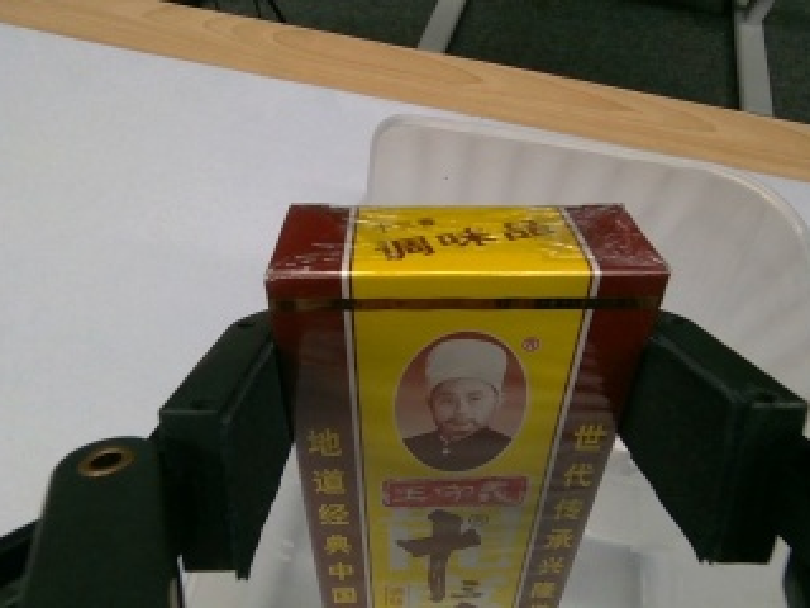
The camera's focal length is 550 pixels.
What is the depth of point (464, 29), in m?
1.412
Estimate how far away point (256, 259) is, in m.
0.249
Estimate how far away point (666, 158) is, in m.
0.164
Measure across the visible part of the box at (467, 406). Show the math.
Real size ≈ 5.2 cm
Endpoints: (294, 406), (621, 406)
Apparent size = 621 - 294 = 327 px
